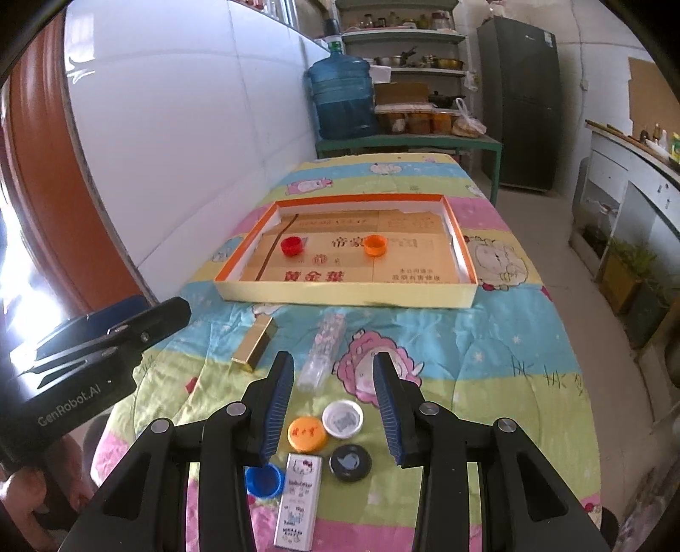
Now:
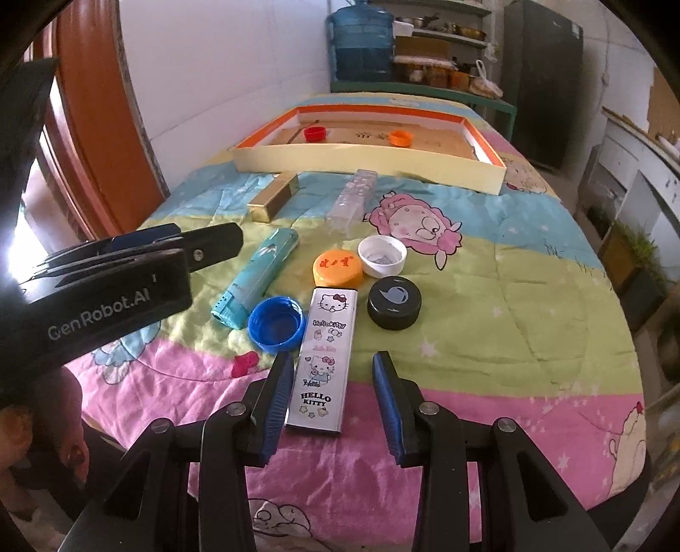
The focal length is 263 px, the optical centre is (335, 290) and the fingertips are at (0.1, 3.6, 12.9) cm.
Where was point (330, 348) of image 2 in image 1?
[301, 501]
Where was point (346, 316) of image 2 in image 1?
[312, 479]
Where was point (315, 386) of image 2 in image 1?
[291, 524]
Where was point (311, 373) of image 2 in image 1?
[288, 516]
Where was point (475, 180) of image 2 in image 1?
[445, 301]
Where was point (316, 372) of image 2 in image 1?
[292, 516]
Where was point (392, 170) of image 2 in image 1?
[363, 301]
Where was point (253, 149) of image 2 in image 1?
[234, 282]
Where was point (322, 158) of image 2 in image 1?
[296, 293]
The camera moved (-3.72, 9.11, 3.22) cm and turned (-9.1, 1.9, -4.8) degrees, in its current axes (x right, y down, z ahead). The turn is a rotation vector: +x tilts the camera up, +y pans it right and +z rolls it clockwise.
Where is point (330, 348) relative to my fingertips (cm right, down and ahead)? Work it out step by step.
In image 1: (301, 501)
Lens distortion: too large to triangulate
Depth ≈ 12.3 cm
Right of the camera = (x − centre x) × depth ÷ focal length = (330 − 335) × 12.3 ÷ 263 = -0.2 cm
Down from the camera = (y − centre y) × depth ÷ focal length = (348 − 290) × 12.3 ÷ 263 = 2.7 cm
Offset = (right, down, depth) − fingertips = (-0.2, 2.7, 12.3) − (0.1, 3.6, 12.9) = (-0.3, -0.9, -0.6) cm
Between the fingers? yes
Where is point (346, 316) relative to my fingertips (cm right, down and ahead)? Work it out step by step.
In image 1: (312, 479)
Lens distortion: too large to triangulate
Depth ≈ 13.4 cm
Right of the camera = (x − centre x) × depth ÷ focal length = (346 − 335) × 13.4 ÷ 263 = 0.6 cm
Down from the camera = (y − centre y) × depth ÷ focal length = (316 − 290) × 13.4 ÷ 263 = 1.3 cm
Offset = (right, down, depth) − fingertips = (0.6, 1.3, 13.4) − (0.1, 3.6, 12.9) = (0.5, -2.3, 0.5) cm
Between the fingers? no
